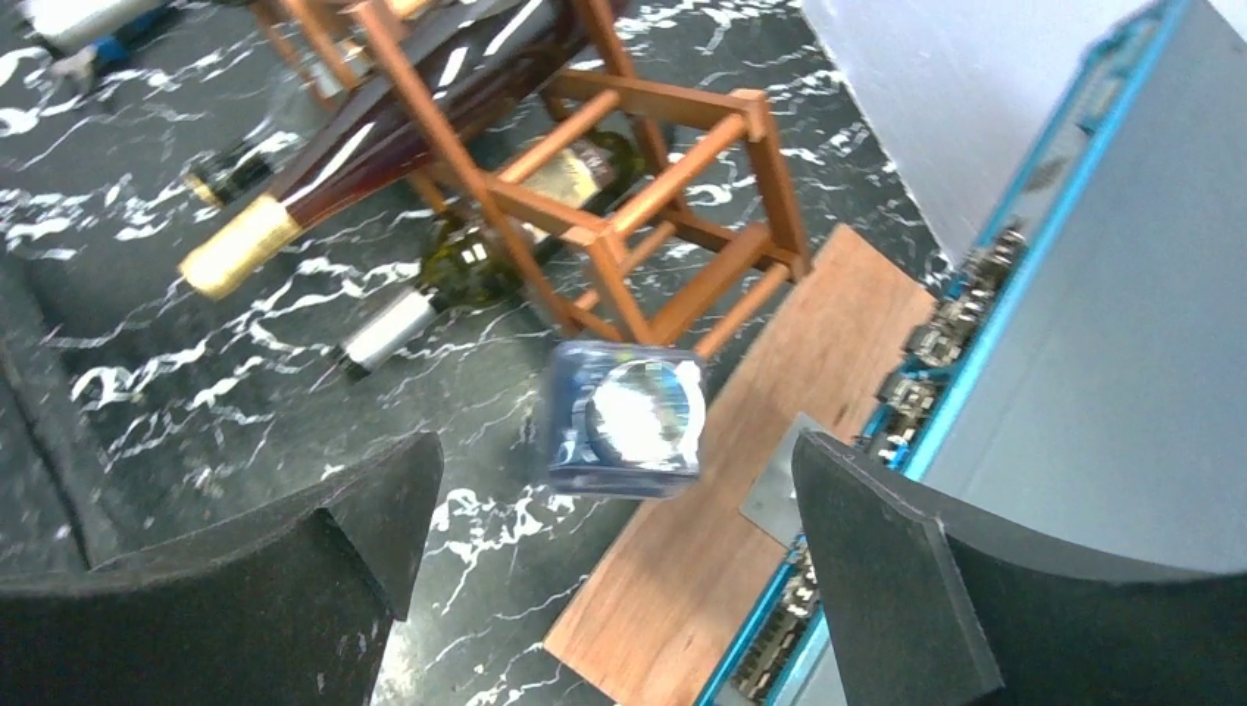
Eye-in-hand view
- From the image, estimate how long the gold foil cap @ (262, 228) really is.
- 6.7 cm
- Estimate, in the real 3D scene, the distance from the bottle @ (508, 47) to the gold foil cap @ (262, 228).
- 17.7 cm
